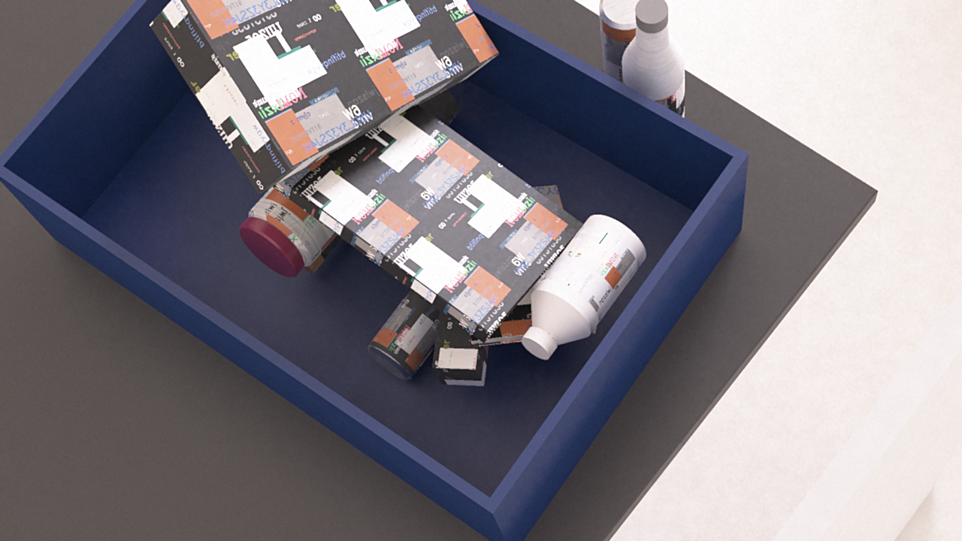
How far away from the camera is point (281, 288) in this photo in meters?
1.58

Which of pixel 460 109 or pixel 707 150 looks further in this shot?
pixel 460 109

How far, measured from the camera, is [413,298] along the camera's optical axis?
1.50 meters

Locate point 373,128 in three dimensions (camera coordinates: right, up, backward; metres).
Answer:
(-0.100, 0.131, -1.421)

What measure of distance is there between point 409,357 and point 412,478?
0.408 feet

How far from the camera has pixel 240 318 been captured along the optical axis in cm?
157.1

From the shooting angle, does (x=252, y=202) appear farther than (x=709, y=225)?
Yes

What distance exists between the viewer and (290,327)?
5.119ft

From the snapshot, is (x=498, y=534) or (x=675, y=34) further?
(x=675, y=34)

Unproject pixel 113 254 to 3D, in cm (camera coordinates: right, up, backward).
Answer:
(-34.1, 1.5, -142.8)

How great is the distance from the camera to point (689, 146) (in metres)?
1.43

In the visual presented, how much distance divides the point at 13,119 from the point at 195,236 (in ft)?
0.88

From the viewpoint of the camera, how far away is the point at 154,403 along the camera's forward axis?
1549mm

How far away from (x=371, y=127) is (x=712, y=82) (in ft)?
3.85

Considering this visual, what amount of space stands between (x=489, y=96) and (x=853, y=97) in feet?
3.20

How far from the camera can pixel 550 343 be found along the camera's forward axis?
1.37 metres

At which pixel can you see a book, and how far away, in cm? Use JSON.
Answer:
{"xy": [437, 216], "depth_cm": 138.3}

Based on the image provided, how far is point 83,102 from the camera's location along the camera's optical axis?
1.53 m
